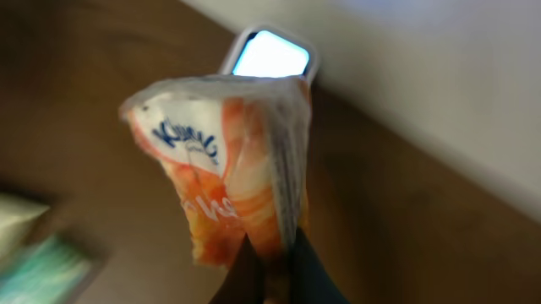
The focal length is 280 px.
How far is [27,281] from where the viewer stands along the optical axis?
244mm

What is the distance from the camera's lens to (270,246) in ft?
0.266

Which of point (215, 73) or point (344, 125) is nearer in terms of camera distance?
point (215, 73)

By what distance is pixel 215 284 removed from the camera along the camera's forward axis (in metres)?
0.295

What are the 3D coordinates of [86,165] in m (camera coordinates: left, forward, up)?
(0.193, 0.290, -0.016)

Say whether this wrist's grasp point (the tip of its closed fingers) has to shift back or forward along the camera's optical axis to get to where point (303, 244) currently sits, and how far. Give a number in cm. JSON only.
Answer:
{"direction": "back", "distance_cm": 1.7}

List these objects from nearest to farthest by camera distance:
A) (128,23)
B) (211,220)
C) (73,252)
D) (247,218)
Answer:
1. (247,218)
2. (211,220)
3. (73,252)
4. (128,23)

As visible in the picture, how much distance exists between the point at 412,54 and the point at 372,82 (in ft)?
0.212

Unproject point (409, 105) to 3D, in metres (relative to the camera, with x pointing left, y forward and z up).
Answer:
(-0.177, 0.341, 0.057)

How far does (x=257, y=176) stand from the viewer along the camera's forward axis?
0.251 feet

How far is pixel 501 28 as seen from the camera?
0.218 m

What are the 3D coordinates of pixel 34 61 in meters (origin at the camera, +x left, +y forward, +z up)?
(0.258, 0.300, 0.099)

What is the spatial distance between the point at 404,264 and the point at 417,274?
0.074ft

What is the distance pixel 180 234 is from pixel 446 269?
1.162 feet

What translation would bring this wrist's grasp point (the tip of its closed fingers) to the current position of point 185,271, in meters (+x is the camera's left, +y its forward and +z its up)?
(0.088, 0.196, -0.094)

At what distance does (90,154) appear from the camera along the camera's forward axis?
293 millimetres

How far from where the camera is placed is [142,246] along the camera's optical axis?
28.6 centimetres

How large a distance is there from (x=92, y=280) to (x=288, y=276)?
0.891 ft

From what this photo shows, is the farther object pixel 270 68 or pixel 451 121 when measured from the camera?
pixel 451 121

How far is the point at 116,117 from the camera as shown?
308mm

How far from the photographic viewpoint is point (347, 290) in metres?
0.329

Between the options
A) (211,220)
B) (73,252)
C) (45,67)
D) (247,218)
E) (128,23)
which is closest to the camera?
(247,218)

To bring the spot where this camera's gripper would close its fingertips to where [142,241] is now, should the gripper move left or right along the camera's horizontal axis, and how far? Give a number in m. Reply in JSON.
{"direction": "left", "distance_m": 0.132}

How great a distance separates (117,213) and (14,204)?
93 mm

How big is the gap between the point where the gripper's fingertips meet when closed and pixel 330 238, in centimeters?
26.7

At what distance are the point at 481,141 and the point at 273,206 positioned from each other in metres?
0.369

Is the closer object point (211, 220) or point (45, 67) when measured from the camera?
point (211, 220)
